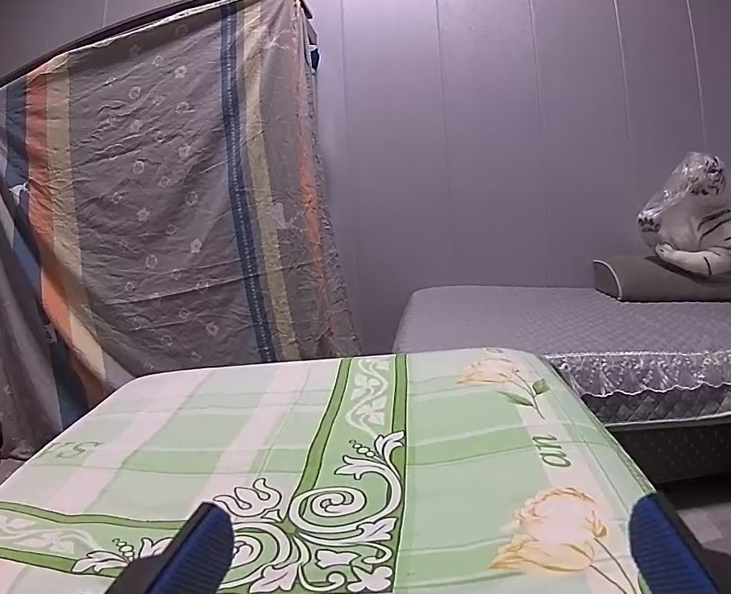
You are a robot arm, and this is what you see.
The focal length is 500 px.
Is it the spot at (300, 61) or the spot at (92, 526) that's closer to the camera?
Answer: The spot at (92, 526), I think.
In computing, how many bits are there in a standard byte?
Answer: A standard byte has eight bits.
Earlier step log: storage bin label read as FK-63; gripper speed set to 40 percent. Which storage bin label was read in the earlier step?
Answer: The storage bin label was read as FK-63.
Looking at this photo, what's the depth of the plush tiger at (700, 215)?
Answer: It's 1.62 metres away.
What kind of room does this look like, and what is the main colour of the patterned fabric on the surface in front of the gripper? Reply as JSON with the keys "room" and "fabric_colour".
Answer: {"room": "bedroom", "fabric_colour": "green"}
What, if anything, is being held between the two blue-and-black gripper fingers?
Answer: The gripper is not holding anything; its fingers are apart with nothing gripped between them.
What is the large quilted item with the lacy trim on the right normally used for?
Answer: It is a mattress, normally used for sleeping or resting on.
